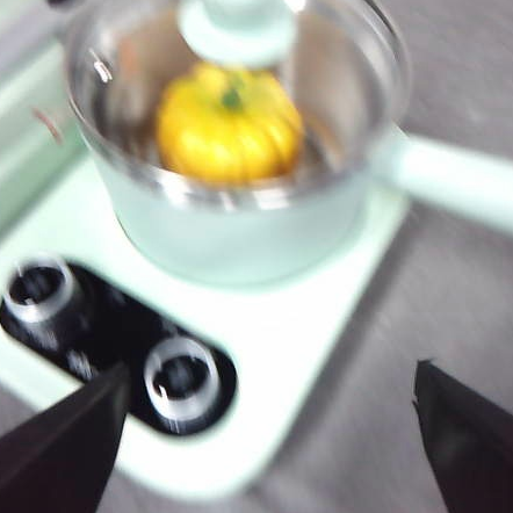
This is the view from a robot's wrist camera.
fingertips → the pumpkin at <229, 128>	18.0 centimetres
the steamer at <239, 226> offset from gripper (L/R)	left: 1.4 centimetres
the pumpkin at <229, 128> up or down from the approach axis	up
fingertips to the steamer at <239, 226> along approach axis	11.1 centimetres
